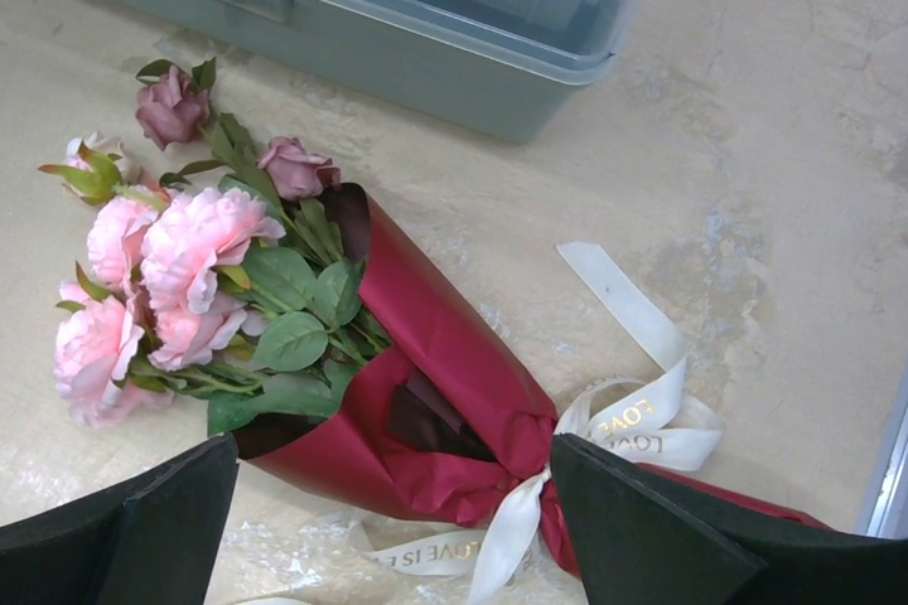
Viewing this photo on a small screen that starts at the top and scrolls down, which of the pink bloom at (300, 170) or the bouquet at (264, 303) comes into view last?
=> the bouquet
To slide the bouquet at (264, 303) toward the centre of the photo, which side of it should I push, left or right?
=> left
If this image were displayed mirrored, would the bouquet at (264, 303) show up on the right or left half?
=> right
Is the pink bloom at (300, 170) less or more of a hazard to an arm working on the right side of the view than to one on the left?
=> less
